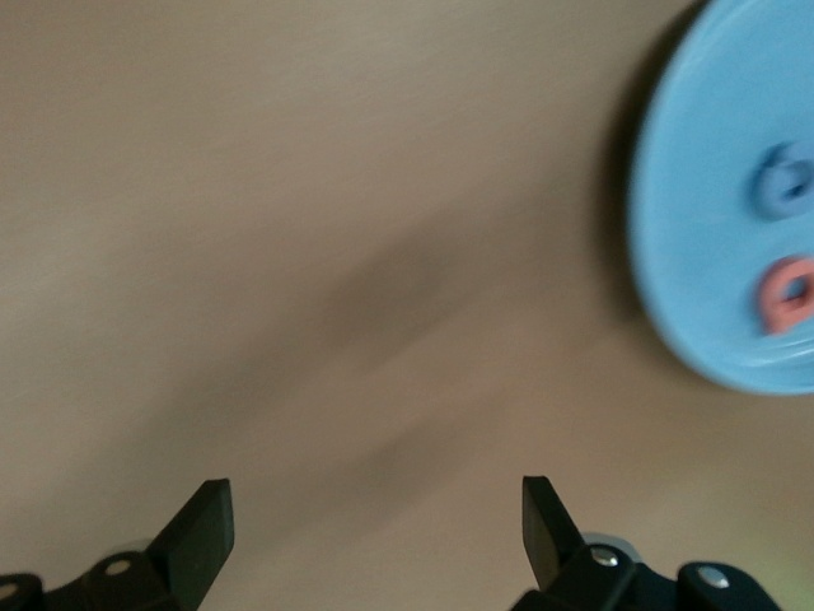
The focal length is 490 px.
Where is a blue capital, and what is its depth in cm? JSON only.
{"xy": [779, 178], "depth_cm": 21.6}
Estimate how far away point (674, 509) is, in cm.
27.4
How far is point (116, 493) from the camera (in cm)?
22.1
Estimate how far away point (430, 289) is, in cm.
21.4
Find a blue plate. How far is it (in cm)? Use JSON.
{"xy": [712, 215], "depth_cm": 21.9}
